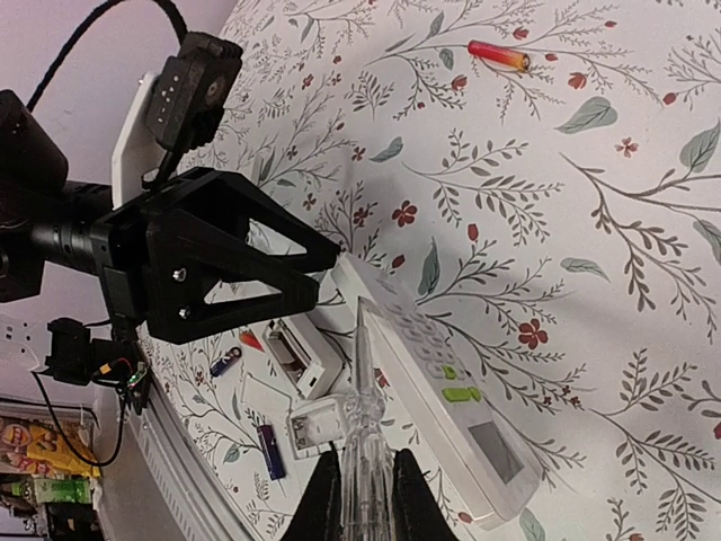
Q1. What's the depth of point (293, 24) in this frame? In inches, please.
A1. Around 15.6 in

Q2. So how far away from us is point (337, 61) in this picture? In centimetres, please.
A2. Around 31.3 cm

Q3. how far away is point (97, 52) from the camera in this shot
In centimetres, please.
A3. Around 49.1 cm

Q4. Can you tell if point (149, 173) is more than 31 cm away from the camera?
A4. No

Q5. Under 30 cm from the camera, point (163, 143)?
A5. Yes

